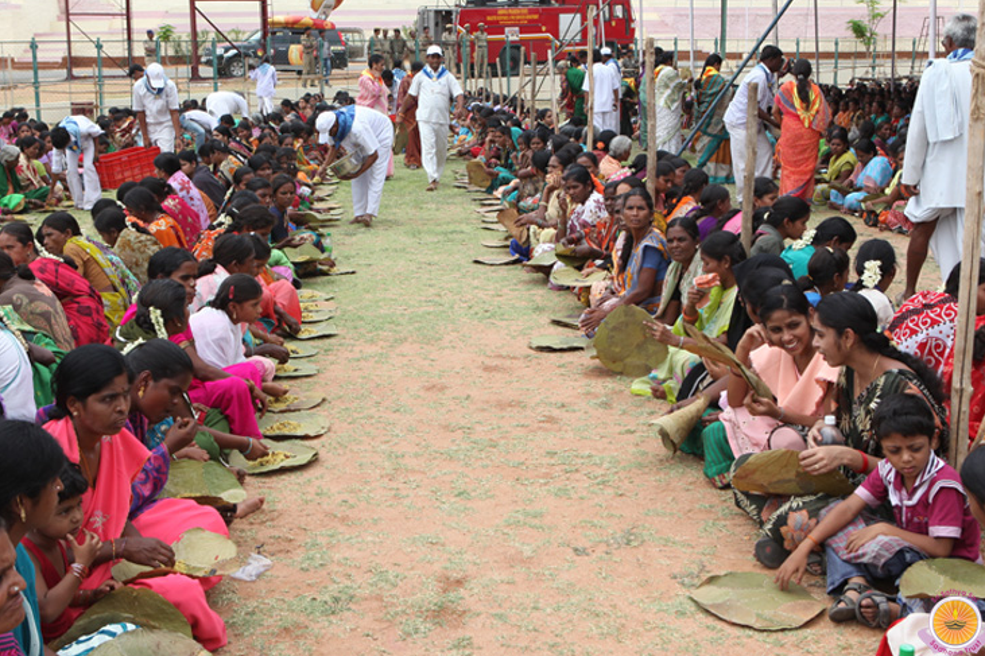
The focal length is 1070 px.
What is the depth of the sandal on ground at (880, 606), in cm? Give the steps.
Edge pixels: (874, 589), (874, 628)
True size ≈ 11.5 cm
Apparent size = 628 − 589 = 39 px
Depth = focal length × true size ÷ apparent size = 1070 × 11.5 ÷ 39 = 315.5 cm
